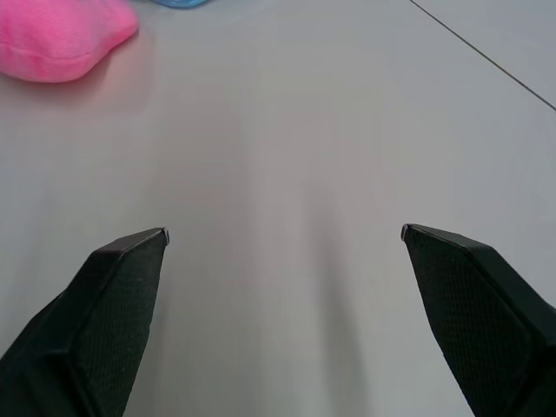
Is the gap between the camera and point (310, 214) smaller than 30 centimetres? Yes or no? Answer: yes
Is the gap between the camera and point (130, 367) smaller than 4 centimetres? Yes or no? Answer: no
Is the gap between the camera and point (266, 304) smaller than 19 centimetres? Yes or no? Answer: yes
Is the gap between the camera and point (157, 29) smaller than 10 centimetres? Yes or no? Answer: no
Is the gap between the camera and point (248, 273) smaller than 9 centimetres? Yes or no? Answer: no
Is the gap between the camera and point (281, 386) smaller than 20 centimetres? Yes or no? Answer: yes
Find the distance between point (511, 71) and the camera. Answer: approximately 25.4 centimetres
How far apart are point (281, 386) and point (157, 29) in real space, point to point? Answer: approximately 26.0 centimetres
